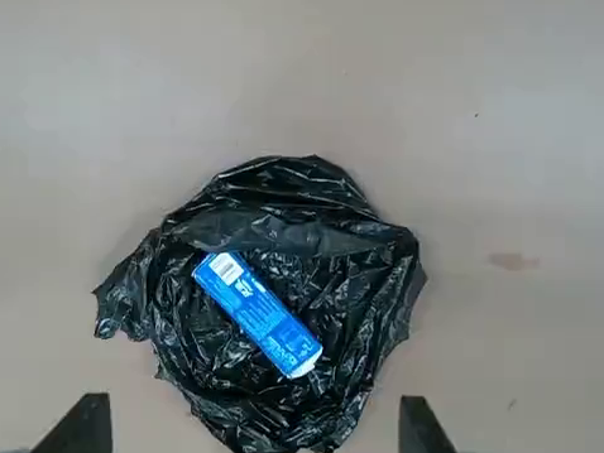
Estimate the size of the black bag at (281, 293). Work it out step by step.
True size ≈ 33.1 cm
Edge pixels: (188, 401), (364, 200)
Size in pixels = sqrt((364 - 188)^2 + (401 - 200)^2) = 267 px
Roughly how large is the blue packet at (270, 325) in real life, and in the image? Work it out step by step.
True size ≈ 18.9 cm
Edge pixels: (206, 256), (311, 369)
Size in pixels = sqrt((311 - 206)^2 + (369 - 256)^2) = 154 px
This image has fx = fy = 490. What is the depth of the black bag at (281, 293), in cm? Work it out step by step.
Depth = focal length * true size / size in pixels = 490 * 33.1 / 267 = 60.7 cm
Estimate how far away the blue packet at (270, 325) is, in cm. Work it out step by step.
Depth = focal length * true size / size in pixels = 490 * 18.9 / 154 = 60.1 cm
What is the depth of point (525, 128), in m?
0.613
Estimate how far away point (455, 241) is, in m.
0.638
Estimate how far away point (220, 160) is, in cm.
61.2
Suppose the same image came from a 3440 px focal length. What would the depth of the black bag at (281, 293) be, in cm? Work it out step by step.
Depth = focal length * true size / size in pixels = 3440 * 33.1 / 267 = 426.5 cm
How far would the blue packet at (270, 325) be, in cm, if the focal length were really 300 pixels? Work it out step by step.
Depth = focal length * true size / size in pixels = 300 * 18.9 / 154 = 36.8 cm
